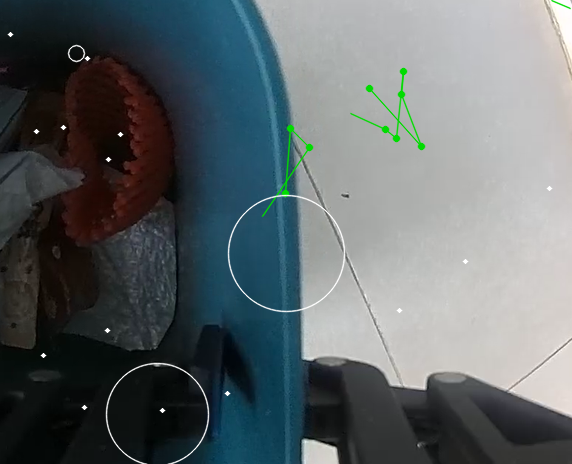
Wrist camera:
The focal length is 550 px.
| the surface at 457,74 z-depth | 334 millimeters |
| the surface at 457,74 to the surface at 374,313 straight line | 158 millimeters |
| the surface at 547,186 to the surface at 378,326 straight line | 162 millimeters |
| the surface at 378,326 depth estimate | 345 millimeters |
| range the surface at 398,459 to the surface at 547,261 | 365 millimeters |
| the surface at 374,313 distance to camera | 342 millimeters |
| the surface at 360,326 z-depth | 340 millimeters |
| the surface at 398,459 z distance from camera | 71 millimeters |
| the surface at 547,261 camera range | 389 millimeters |
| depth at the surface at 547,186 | 375 millimeters |
